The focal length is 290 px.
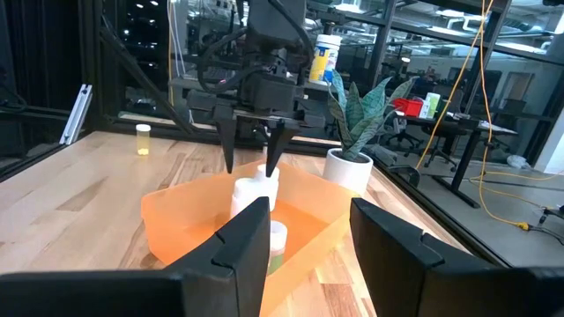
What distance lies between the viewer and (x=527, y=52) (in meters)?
3.44

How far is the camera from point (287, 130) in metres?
0.36

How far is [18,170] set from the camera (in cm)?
44.5

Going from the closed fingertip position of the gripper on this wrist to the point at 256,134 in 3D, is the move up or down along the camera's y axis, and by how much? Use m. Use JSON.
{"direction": "up", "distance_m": 0.082}

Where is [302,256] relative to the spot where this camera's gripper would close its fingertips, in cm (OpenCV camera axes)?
(0.7, 8.4, 19.0)

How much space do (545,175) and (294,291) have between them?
4.92m

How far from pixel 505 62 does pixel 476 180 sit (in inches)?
61.94

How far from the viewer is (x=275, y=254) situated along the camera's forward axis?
0.31 meters

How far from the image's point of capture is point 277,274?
258 millimetres

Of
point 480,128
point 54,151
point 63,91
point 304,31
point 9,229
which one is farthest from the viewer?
point 480,128

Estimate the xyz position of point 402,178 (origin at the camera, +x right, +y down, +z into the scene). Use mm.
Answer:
(280, 47, 689)

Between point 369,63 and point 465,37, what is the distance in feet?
3.98

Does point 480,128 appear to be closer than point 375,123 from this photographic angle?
No

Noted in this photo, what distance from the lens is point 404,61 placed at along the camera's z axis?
3.47 metres

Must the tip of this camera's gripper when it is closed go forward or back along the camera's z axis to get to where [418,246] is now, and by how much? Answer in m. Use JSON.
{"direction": "back", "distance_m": 0.042}

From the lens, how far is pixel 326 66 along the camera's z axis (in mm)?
1254

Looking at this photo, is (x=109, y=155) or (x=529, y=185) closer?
(x=109, y=155)

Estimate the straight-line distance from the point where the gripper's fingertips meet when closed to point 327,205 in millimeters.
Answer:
355

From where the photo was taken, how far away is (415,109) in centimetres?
244.9

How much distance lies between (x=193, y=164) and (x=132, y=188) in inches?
5.82

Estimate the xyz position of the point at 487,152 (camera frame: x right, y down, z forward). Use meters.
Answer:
(2.654, -0.080, 3.729)

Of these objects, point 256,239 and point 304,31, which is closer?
point 256,239

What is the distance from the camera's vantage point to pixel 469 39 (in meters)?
3.41

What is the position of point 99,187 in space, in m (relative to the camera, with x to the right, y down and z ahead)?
(-0.293, 0.046, 0.444)

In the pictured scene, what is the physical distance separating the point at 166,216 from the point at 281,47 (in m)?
0.25

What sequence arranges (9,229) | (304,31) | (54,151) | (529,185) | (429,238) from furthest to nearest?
(529,185)
(54,151)
(9,229)
(304,31)
(429,238)

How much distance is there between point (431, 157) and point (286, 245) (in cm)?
359.4
